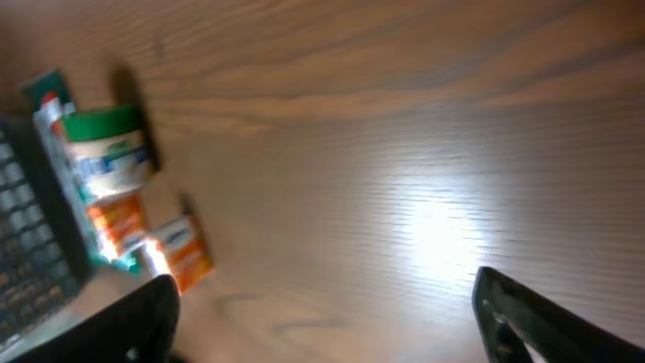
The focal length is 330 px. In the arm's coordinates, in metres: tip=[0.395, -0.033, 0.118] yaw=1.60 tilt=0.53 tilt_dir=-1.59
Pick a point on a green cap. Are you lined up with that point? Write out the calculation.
Green cap: at (106, 122)
Going straight down, the gripper lands at: (430, 165)
Offset right in the image ≈ -0.294 m
Offset up in the image ≈ -0.003 m
Image right, in the arm's axes = (cos(yaw), sin(yaw)) = (cos(1.60), sin(1.60)) = (-0.029, 1.000)
Image up, in the arm's axes = (-sin(yaw), cos(yaw)) = (-1.000, -0.029)
Move = offset right · image right + offset up · image up = -0.294 · (-0.029, 1.000) + (-0.003) · (-1.000, -0.029) = (0.012, -0.294) m
Goal = tip + move = (0.395, -0.033) + (0.012, -0.294) = (0.407, -0.327) m
Length of the move = √(0.012² + (-0.294)²) = 0.294 m
Lined up (within 0.02 m)? 0.294 ≥ 0.02, so no
